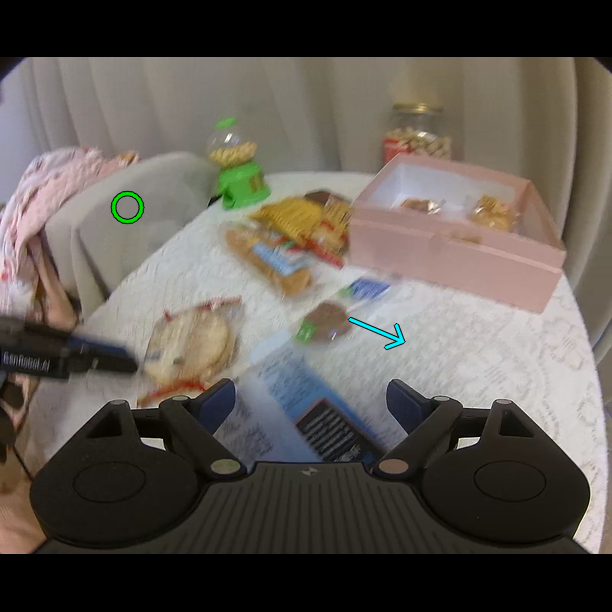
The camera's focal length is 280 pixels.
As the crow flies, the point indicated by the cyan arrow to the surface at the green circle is fifteen inches.
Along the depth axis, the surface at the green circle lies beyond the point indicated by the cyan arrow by four inches.
